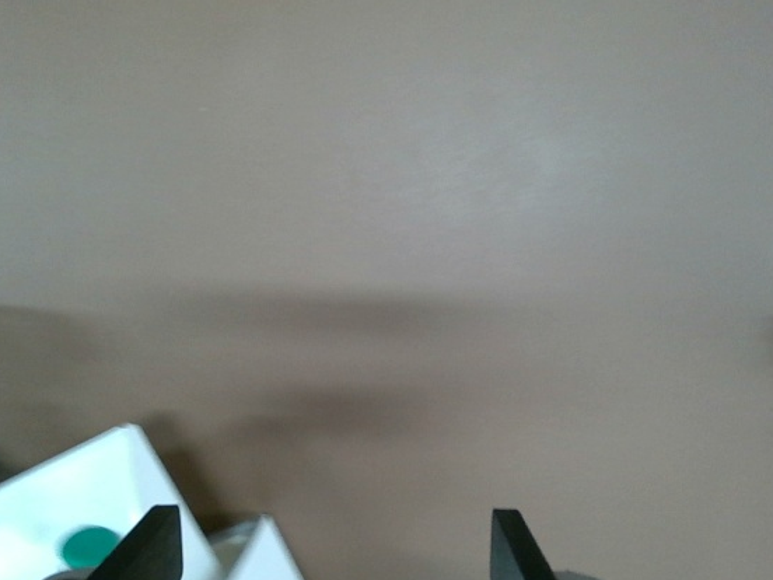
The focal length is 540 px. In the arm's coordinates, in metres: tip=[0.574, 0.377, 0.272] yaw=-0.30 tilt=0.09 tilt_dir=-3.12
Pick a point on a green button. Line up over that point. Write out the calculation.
Green button: pixel (88, 545)
Spot straight below the gripper: (389, 352)
Gap right in the image ≈ -0.227 m
Gap up in the image ≈ -0.138 m
Image right, in the arm's axes = (cos(yaw), sin(yaw)) = (cos(-0.30), sin(-0.30)) = (0.955, -0.296)
Image up, in the arm's axes = (-sin(yaw), cos(yaw)) = (0.296, 0.955)
Move = gap right × image right + gap up × image up = -0.227 × (0.955, -0.296) + (-0.138) × (0.296, 0.955) = (-0.258, -0.065) m
New position = tip + move = (0.574, 0.377) + (-0.258, -0.065) = (0.316, 0.312) m
Distance to move = √((-0.258)² + (-0.065)²) = 0.266 m
Lined up to begin with (within 0.02 m)? 0.266 ≥ 0.02, so no
